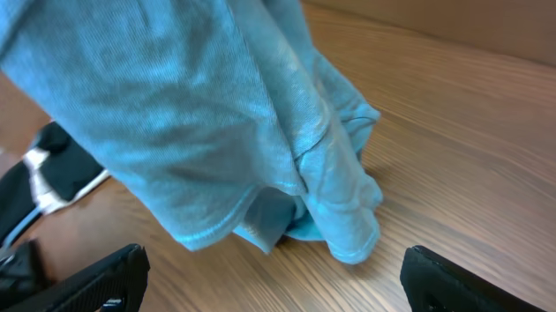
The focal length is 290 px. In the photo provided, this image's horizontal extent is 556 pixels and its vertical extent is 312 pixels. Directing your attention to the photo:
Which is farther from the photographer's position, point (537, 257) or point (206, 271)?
point (206, 271)

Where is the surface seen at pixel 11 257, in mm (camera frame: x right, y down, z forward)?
(-493, 188, 519)

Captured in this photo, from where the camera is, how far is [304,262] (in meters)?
0.37

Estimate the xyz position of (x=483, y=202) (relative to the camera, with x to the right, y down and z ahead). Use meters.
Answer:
(0.238, 0.054, 0.331)

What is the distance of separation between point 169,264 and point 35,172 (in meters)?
0.41

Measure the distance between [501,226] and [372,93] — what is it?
244 mm

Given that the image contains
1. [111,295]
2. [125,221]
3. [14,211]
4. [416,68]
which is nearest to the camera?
[111,295]

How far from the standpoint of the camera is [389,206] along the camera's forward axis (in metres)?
0.36

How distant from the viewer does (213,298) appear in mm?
385

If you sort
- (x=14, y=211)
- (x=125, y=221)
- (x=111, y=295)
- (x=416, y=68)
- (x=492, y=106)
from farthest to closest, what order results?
(x=14, y=211) > (x=125, y=221) > (x=416, y=68) > (x=492, y=106) > (x=111, y=295)

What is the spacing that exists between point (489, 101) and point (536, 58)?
85 mm

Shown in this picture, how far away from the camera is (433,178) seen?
36.2 centimetres

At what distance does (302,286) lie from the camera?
354mm

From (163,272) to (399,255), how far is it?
33.4 cm

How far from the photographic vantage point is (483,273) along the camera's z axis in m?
0.30

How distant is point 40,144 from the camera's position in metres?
0.60

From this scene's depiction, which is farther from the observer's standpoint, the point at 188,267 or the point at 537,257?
the point at 188,267

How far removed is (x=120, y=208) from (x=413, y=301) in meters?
0.55

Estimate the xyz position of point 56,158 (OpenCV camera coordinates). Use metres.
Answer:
(-0.472, 0.005, 0.597)

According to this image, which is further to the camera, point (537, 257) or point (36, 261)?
point (36, 261)

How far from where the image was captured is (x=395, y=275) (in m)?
0.33

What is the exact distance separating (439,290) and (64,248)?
64.0 cm

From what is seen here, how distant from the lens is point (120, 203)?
52.8 cm
